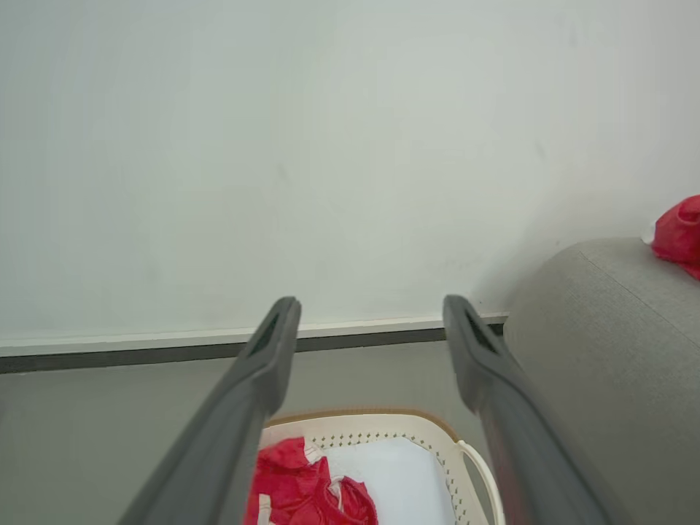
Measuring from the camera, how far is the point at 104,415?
0.573 m

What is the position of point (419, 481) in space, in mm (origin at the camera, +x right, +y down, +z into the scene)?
(95, 298, 463)

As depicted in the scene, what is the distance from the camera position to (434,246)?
2.201 feet

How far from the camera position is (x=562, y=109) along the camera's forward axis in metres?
0.575

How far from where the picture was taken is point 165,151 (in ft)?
1.608

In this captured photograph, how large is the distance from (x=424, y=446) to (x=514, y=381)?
482mm

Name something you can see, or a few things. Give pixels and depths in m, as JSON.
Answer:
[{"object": "red garment", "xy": [305, 489], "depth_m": 0.427}]

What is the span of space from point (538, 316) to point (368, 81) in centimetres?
46.1

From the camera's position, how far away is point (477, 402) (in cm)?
7.9

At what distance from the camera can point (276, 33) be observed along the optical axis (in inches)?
17.56

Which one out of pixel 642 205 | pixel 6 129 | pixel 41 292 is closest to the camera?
pixel 6 129

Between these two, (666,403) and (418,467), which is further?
(418,467)

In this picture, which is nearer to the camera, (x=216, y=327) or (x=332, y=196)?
(x=332, y=196)

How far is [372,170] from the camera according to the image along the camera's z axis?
56.5 centimetres

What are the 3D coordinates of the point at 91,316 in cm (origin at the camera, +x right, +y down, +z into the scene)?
(-43.5, 9.2, 60.0)

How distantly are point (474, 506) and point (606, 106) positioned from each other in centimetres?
65.3

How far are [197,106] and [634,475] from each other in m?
0.734

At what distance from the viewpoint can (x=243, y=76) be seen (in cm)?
46.3
